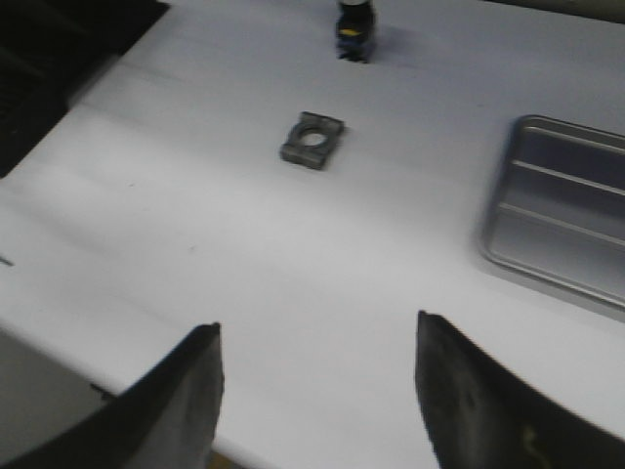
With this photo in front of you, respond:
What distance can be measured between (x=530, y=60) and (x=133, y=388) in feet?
1.494

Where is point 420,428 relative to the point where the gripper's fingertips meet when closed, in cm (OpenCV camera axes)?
(6.0, 8.7, 16.3)

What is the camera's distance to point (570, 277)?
12.63 inches

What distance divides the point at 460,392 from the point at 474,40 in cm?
44.3

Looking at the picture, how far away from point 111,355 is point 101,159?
0.183 metres

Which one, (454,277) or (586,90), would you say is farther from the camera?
(586,90)

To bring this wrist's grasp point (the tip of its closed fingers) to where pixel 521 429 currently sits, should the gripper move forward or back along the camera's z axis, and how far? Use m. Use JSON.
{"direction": "back", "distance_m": 0.048}

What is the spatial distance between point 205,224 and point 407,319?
17.0 cm

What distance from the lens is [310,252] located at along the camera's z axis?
0.351m

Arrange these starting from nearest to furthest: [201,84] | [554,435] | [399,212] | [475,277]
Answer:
[554,435]
[475,277]
[399,212]
[201,84]

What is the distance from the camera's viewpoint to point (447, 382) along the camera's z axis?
0.306 ft

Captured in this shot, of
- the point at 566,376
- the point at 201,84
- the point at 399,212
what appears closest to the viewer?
the point at 566,376

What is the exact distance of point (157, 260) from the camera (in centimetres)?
36.0

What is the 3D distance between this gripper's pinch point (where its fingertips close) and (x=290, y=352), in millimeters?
202

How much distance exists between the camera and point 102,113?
454 millimetres

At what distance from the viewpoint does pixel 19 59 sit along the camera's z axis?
0.448 m

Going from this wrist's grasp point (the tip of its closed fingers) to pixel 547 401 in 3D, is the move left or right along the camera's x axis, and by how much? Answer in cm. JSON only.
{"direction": "right", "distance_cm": 3.7}

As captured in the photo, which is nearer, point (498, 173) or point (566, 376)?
point (566, 376)

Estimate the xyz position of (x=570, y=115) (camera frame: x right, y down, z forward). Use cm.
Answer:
(21.0, -9.0, 39.9)

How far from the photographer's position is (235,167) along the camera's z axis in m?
0.402

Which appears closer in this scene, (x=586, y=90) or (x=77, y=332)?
(x=77, y=332)

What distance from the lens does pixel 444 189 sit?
372mm

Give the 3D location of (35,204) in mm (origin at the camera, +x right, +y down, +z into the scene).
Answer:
(-233, -16, 401)

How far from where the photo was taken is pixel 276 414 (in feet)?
0.957

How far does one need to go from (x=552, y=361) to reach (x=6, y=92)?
0.487 metres

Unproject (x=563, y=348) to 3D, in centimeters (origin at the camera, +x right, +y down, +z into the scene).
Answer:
(15.3, 7.7, 29.8)

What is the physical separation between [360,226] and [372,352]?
0.317ft
